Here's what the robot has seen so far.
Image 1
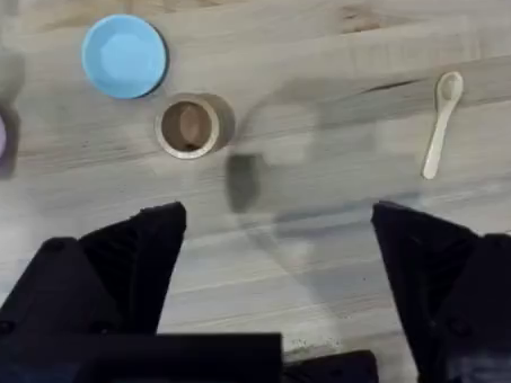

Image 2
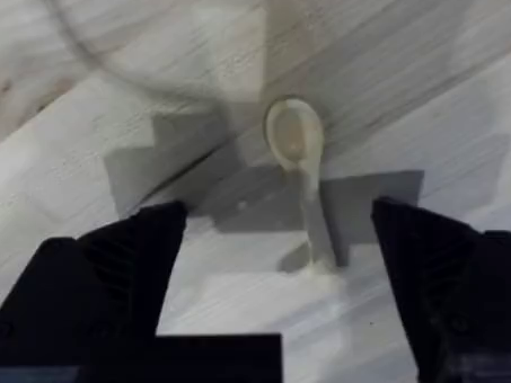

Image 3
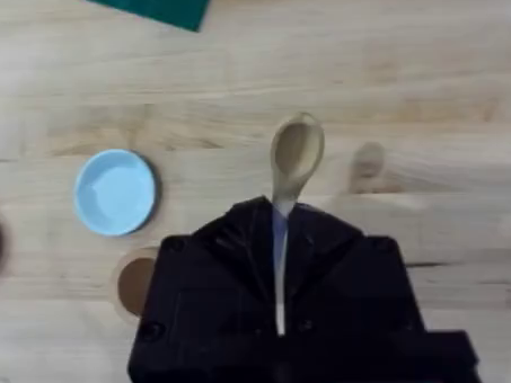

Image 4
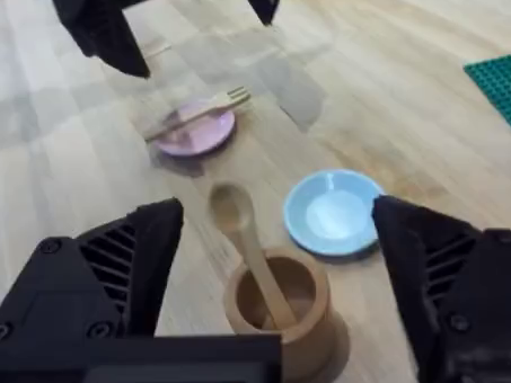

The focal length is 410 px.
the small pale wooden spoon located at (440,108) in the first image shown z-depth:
16 inches
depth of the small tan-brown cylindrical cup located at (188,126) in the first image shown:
15 inches
